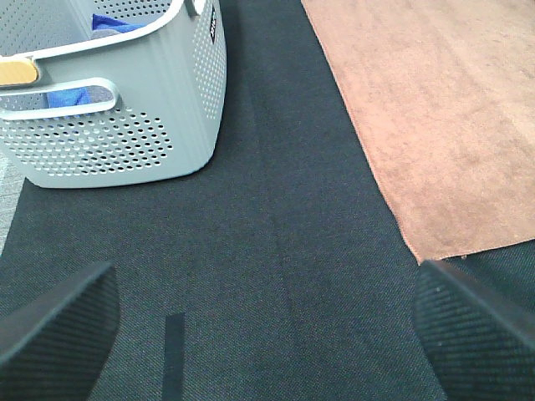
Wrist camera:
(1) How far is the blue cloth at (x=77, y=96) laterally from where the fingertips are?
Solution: From here, 19.7 centimeters to the left.
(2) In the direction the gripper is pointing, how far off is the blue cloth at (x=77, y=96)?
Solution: About 35.0 centimeters, forward only.
